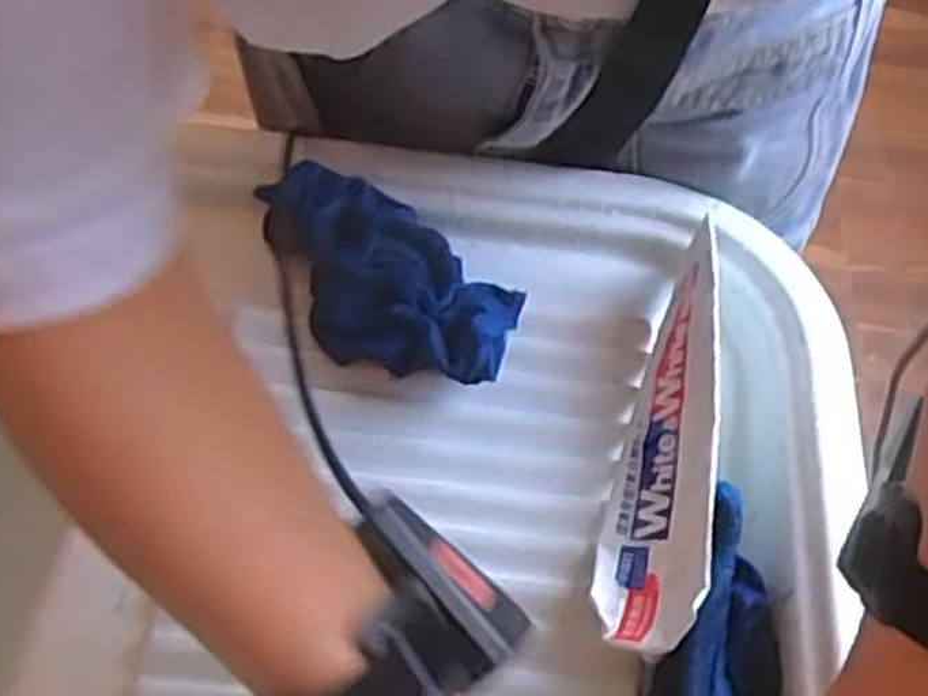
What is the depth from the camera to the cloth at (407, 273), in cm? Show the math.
Opposite edges: (255, 189), (498, 373)
Actual size parallel to the image plane: about 13.9 cm
Apparent size = sqrt((498 - 255)^2 + (373 - 189)^2) = 305 px
Focal length: about 980 px
Distance from the camera = focal length * actual size / apparent size = 980 * 13.9 / 305 = 44.7 cm
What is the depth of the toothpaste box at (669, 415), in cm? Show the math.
Opposite edges: (707, 217), (643, 656)
Actual size parallel to the image plane: about 19.3 cm
Apparent size = sqrt((707 - 643)^2 + (656 - 217)^2) = 444 px
Distance from the camera = focal length * actual size / apparent size = 980 * 19.3 / 444 = 42.6 cm
